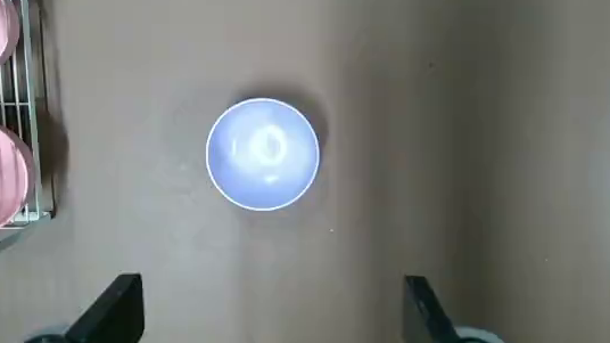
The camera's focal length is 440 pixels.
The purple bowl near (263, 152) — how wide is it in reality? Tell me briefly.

The breadth of the purple bowl near (263, 152) is about 13.8 centimeters.

